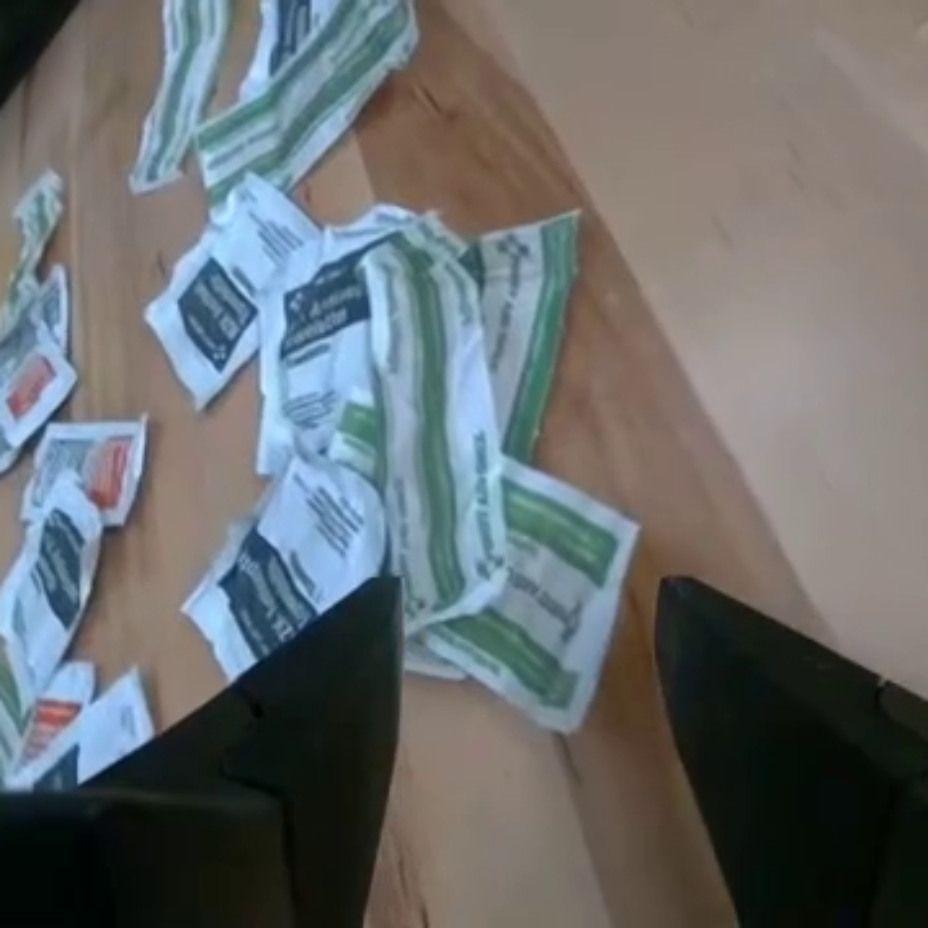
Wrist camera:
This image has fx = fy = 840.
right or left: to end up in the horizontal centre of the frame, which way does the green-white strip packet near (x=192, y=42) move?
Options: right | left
right
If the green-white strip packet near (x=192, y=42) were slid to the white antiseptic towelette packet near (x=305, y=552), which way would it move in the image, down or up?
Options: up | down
down
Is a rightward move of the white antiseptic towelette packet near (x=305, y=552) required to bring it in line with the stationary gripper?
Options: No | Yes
Yes
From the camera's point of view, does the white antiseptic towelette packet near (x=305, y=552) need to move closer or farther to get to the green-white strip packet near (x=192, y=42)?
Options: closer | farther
farther
